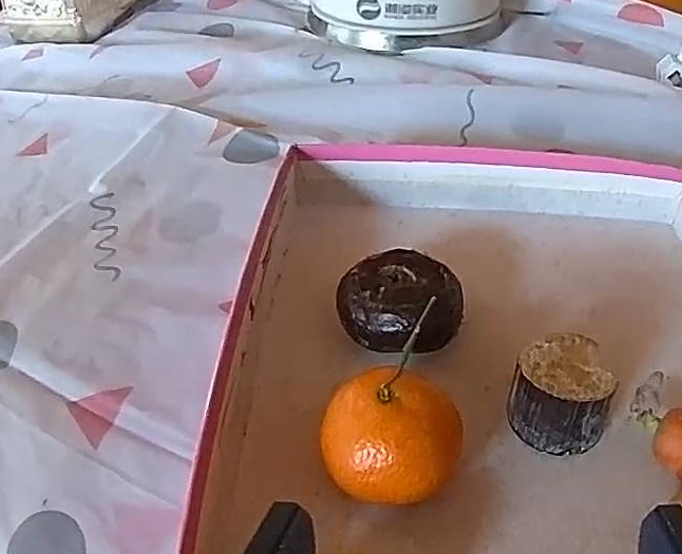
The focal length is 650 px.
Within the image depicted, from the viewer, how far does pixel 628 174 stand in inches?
10.73

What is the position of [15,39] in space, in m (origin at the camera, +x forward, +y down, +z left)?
(0.539, -0.229, 0.320)

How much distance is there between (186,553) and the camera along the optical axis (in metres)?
0.152

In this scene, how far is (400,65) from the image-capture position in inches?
15.95

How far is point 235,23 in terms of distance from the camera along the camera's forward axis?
0.493m

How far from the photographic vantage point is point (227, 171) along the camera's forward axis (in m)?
0.331

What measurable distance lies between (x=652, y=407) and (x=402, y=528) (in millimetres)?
100

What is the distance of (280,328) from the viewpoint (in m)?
0.243

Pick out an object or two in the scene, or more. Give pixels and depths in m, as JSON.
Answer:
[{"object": "dark fruit", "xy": [399, 300], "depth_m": 0.218}, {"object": "cut cylinder", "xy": [562, 395], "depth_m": 0.182}]

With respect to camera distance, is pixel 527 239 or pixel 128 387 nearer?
pixel 128 387

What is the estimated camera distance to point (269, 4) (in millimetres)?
518

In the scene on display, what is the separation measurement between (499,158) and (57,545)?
0.235m

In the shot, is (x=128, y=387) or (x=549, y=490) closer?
(x=549, y=490)

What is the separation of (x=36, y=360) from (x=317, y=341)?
115 mm

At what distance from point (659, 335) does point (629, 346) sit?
0.61 inches

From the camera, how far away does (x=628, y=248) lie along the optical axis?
0.884 feet

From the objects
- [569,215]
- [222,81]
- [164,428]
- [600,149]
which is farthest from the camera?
[222,81]

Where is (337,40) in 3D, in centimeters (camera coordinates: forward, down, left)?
(46.2, -17.5, 0.8)
